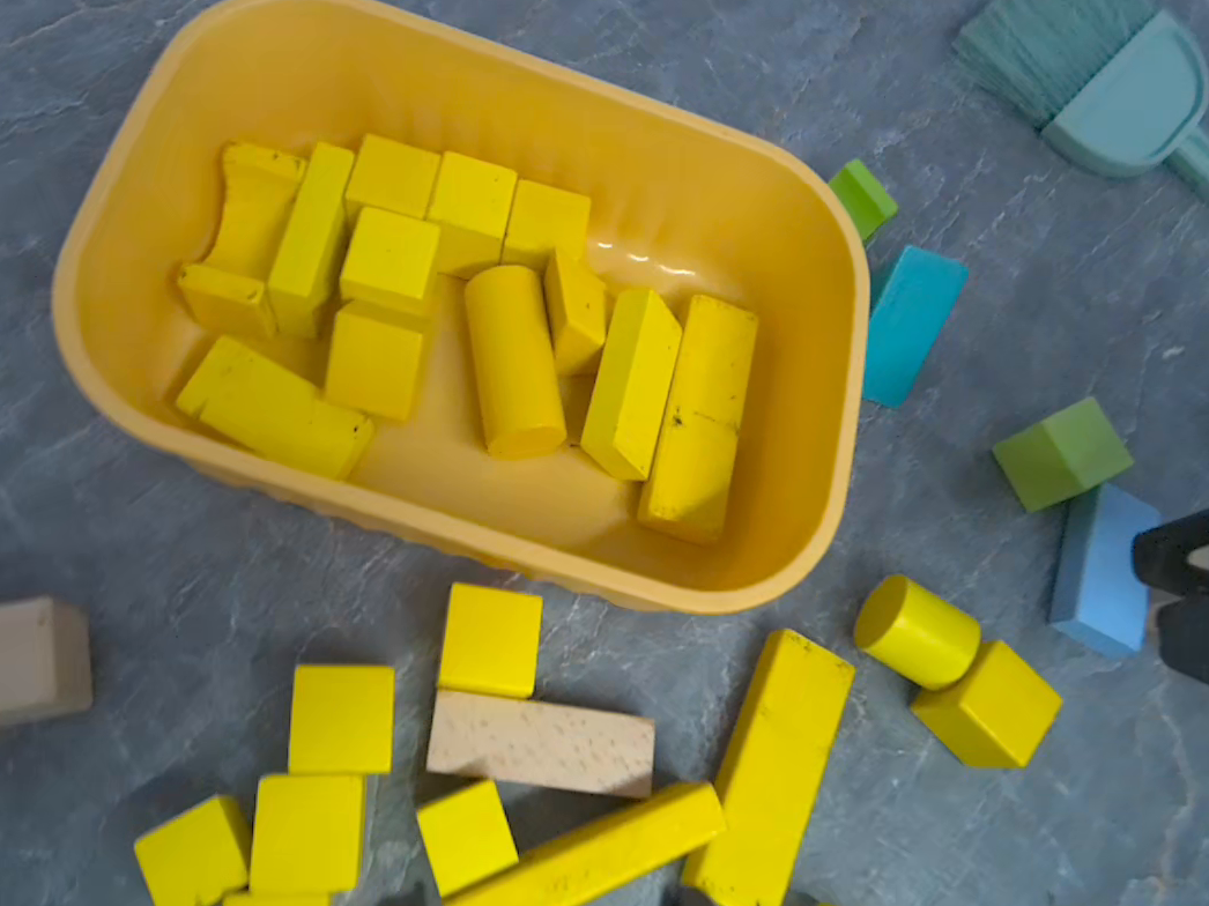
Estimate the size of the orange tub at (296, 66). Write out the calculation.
Actual size ≈ 24.4 cm
Edge pixels: (98, 172), (852, 434)
Size in the image = √((852 − 98)² + (434 − 172)²) = 798 px
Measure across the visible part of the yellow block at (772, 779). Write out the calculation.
Actual size ≈ 3.3 cm
Edge pixels: (724, 762), (816, 795)
Size in the image = √((816 − 724)² + (795 − 762)²) = 98 px
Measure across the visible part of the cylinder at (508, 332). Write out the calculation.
Actual size ≈ 6.6 cm
Edge pixels: (497, 266), (529, 456)
Size in the image = √((529 − 497)² + (456 − 266)²) = 193 px
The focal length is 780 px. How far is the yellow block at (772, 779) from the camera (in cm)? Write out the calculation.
Depth = focal length × actual size / size in the image = 780 × 3.3 / 98 = 26.3 cm
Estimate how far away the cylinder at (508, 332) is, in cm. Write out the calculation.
Depth = focal length × actual size / size in the image = 780 × 6.6 / 193 = 26.7 cm
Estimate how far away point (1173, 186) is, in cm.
39.5
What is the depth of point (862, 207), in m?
0.328
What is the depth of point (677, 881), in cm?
26.4
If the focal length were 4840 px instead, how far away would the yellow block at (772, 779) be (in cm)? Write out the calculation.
Depth = focal length × actual size / size in the image = 4840 × 3.3 / 98 = 163.0 cm
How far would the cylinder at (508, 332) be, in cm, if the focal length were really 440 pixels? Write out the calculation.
Depth = focal length × actual size / size in the image = 440 × 6.6 / 193 = 15.0 cm
